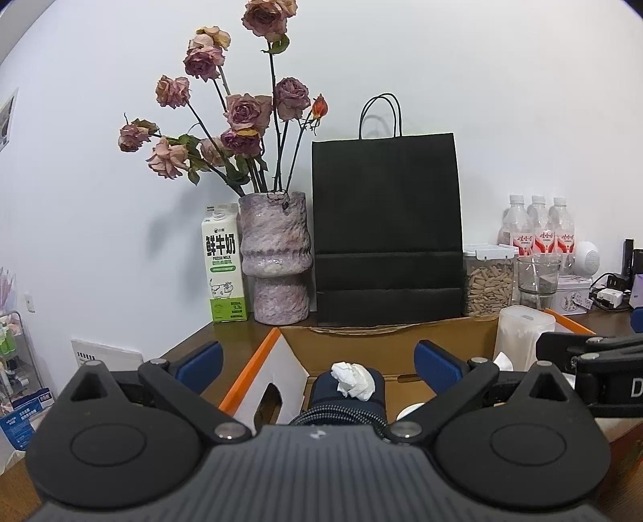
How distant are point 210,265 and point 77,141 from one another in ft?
2.533

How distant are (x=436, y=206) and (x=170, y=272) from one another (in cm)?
64.7

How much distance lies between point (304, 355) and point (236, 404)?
15.2 cm

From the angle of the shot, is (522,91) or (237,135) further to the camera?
(522,91)

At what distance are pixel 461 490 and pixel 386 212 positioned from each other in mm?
485

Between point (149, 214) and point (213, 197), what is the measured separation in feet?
0.689

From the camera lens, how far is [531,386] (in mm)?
69

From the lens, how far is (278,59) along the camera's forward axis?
1.899 ft

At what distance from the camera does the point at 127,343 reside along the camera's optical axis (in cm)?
79.4

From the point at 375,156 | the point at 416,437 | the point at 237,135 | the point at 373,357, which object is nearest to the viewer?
the point at 416,437

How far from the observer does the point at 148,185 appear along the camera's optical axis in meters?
0.692

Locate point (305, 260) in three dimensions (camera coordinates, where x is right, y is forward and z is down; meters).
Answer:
(-0.026, 0.548, -0.014)

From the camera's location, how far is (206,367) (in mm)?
126

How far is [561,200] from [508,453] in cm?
70.0

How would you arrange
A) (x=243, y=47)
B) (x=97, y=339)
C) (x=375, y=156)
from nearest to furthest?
(x=375, y=156)
(x=243, y=47)
(x=97, y=339)

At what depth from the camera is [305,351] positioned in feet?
1.096

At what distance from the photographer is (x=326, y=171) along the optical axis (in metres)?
0.508

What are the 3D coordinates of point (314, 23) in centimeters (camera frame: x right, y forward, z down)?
(-1.1, 54.6, -59.1)

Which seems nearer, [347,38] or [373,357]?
[373,357]

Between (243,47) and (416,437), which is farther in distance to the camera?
(243,47)

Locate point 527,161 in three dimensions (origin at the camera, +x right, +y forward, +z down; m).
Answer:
(0.465, 0.523, -0.240)

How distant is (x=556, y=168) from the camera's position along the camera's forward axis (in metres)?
0.508

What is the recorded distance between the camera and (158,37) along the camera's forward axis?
607 millimetres
